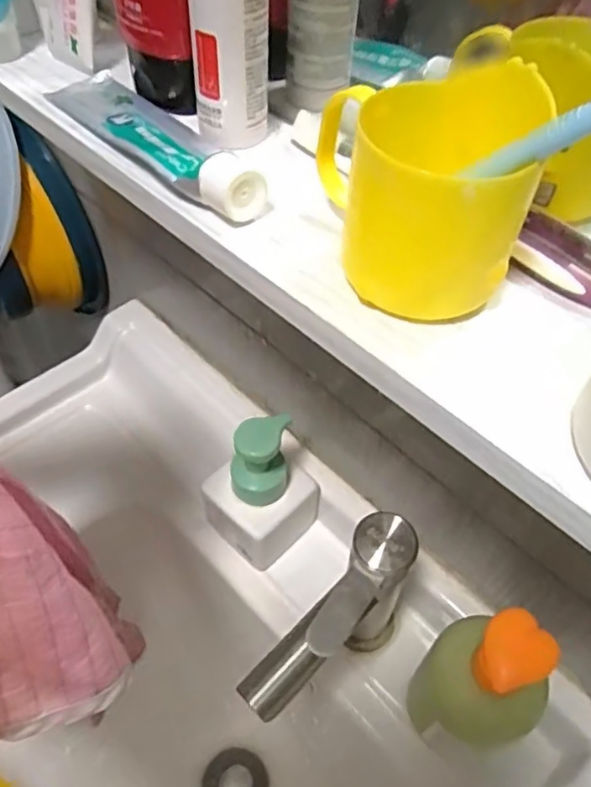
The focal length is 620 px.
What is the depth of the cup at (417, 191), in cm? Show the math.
Opposite edges: (457, 71), (455, 320)
Physical size ≈ 9.9 cm
Size in the image = √((457 − 455)² + (320 − 71)²) = 249 px
Depth = focal length × physical size / size in the image = 620 × 9.9 / 249 = 24.7 cm
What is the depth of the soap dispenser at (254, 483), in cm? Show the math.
Opposite edges: (204, 505), (289, 419)
Physical size ≈ 10.2 cm
Size in the image = √((289 − 204)² + (505 − 419)²) = 121 px
Depth = focal length × physical size / size in the image = 620 × 10.2 / 121 = 52.3 cm
